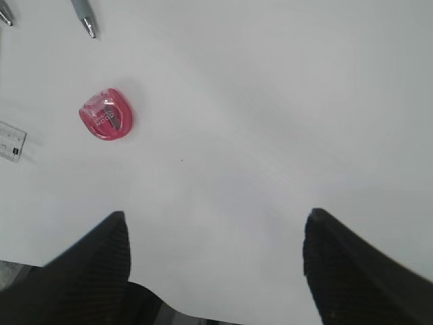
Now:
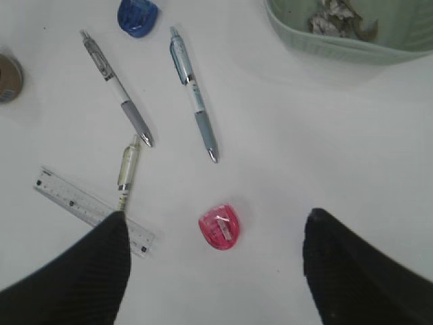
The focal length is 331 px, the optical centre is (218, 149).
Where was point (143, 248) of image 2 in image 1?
[14, 149]
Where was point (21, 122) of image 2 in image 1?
out of view
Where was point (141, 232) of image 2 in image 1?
[10, 131]
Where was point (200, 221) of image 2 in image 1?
[81, 110]
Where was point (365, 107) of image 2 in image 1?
out of view
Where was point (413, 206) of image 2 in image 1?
[323, 68]
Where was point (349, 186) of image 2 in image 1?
[253, 52]
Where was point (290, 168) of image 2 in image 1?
[185, 38]
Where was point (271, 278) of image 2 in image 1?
[175, 170]
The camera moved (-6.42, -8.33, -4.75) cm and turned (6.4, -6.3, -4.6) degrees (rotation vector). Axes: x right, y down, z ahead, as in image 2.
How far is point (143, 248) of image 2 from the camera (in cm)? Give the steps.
Match in image 1: (14, 149)
Lens distortion: small
With the camera's turn undone = (14, 149) rotated by (-6.4, 6.3, 4.6) degrees = (60, 171)
Parallax in x = 60 - 143 = -83 px
Pixels from centre = 60 - 218 = -158 px
Depth = (focal length * move right - pixels from centre * move ahead) / parallax = (331 * (-6.42) - (-158) * (-4.75)) / (-83) = (-2125.02 - 750.5) / (-83) = -2875.52 / (-83) = 34.6 cm
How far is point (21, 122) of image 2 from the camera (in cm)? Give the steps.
Match in image 1: out of view, so can't triangulate
Estimated depth: about 39.4 cm
